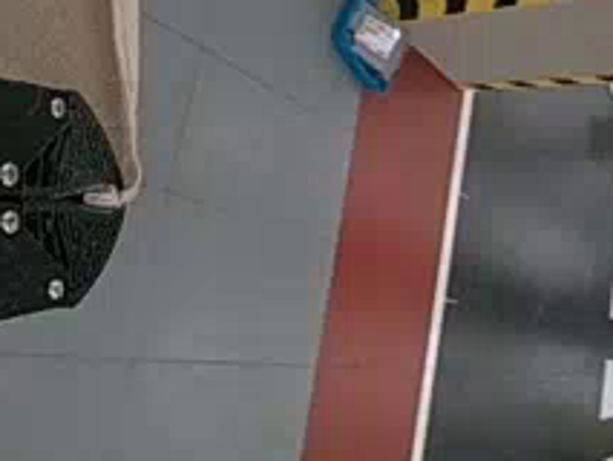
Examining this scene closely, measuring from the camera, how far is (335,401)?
2298 mm

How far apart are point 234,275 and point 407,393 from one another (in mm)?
1248

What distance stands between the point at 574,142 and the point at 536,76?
2.238 metres

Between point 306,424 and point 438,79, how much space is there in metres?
1.595

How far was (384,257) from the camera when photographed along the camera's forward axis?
2.502 meters

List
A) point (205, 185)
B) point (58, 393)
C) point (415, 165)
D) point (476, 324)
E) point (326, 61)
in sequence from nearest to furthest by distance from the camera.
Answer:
point (58, 393)
point (205, 185)
point (326, 61)
point (415, 165)
point (476, 324)

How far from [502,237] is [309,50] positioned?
198.5 cm

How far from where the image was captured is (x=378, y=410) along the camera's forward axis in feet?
8.380

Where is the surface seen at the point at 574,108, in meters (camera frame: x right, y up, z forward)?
(2.006, 0.918, 4.552)

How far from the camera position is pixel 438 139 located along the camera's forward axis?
2820 millimetres

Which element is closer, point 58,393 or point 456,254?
point 58,393

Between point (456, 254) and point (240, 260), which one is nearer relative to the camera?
point (240, 260)

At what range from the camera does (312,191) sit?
6.899 feet

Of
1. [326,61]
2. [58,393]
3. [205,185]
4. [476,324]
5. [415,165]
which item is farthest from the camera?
[476,324]

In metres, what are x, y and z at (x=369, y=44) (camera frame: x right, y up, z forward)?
(0.221, 0.647, 2.134)

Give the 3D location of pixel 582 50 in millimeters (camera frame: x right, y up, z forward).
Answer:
(1055, 687, 2302)

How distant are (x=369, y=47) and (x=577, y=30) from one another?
0.755m

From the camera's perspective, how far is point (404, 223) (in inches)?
102.80

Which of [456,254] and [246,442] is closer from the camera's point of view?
[246,442]

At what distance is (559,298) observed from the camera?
14.817ft

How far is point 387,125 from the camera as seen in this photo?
245.9 cm

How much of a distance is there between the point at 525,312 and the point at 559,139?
129.9 centimetres

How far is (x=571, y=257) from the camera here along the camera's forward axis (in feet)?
15.423
